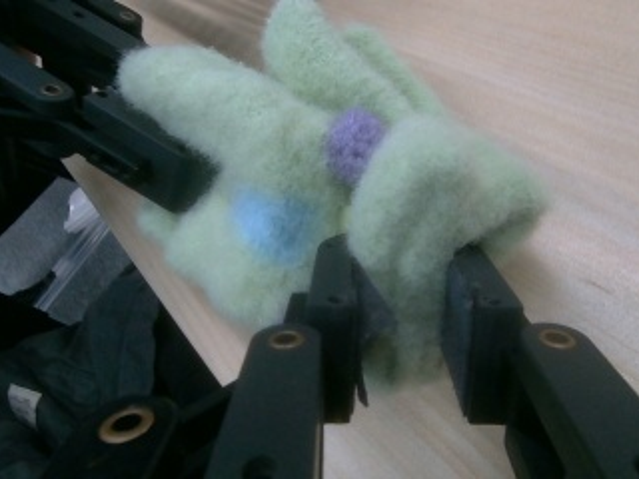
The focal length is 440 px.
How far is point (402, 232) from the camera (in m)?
0.08
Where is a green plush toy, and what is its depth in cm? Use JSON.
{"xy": [338, 148], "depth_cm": 9.2}
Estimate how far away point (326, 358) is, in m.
0.07
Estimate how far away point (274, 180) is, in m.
0.11
